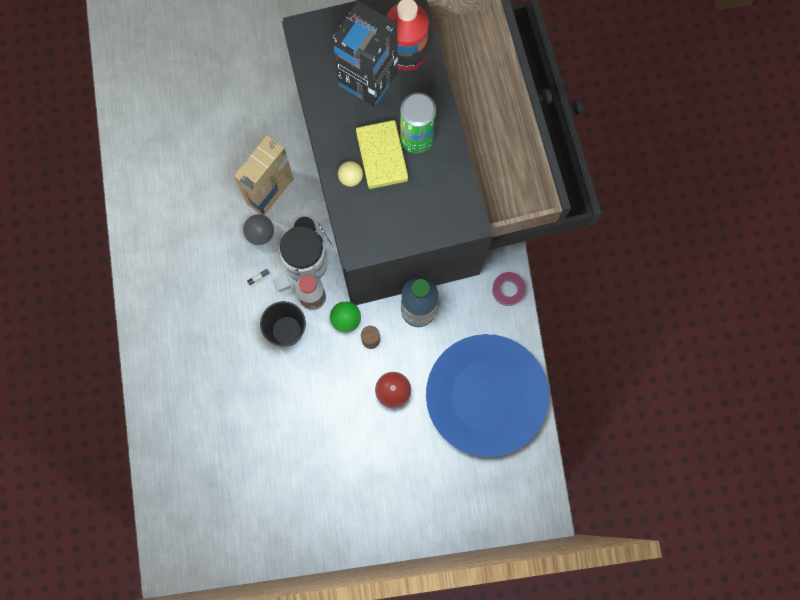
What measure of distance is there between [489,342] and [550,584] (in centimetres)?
99.1

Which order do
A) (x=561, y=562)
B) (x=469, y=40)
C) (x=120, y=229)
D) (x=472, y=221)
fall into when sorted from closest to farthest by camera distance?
1. (x=561, y=562)
2. (x=472, y=221)
3. (x=469, y=40)
4. (x=120, y=229)

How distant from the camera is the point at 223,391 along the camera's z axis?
78.70 inches

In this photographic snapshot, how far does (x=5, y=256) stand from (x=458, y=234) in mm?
1597

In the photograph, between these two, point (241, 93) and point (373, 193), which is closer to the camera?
point (373, 193)

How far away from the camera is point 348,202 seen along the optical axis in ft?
5.811

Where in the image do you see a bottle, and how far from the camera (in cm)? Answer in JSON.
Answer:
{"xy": [310, 292], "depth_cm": 191.8}

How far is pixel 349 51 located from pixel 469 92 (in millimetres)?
326

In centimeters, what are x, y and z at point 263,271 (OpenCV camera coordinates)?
(-25.0, -5.2, 203.2)

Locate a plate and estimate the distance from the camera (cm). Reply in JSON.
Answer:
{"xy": [487, 395], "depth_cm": 199.5}

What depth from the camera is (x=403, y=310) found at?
194.7 centimetres

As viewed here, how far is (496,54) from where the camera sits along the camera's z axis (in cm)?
191.6

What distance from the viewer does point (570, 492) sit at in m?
2.784

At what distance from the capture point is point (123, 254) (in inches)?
80.63

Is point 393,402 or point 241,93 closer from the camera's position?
point 393,402

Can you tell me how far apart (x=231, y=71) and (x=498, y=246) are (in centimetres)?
62.8

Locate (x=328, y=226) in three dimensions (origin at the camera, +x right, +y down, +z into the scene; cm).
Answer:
(-13.3, -13.6, 205.9)

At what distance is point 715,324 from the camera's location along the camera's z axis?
2.868m

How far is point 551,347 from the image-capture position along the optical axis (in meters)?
2.855
